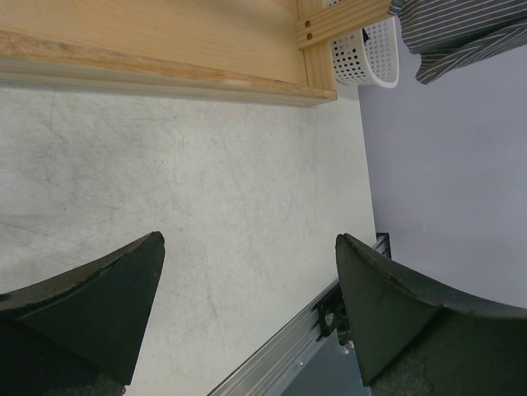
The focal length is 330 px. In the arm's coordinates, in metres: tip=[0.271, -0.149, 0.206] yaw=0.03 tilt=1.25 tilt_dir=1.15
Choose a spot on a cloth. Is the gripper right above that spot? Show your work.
Cloth: pixel (454, 33)
Going straight down, the gripper lands at: (76, 240)
Gap right in the picture ≈ 0.287 m
Gap up in the picture ≈ 0.240 m
Picture right, in the arm's axes = (cos(yaw), sin(yaw)) = (cos(0.03), sin(0.03)) = (1.000, 0.030)
Picture up, in the arm's axes = (-sin(yaw), cos(yaw)) = (-0.030, 1.000)
Move = gap right * picture right + gap up * picture up = 0.287 * (1.000, 0.030) + 0.240 * (-0.030, 1.000) = (0.280, 0.249) m
Target = tip + move = (0.271, -0.149) + (0.280, 0.249) = (0.551, 0.100) m
Length of the move = sqrt(0.280^2 + 0.249^2) = 0.375 m
Lined up (within 0.02 m)? 0.375 >= 0.02, so no
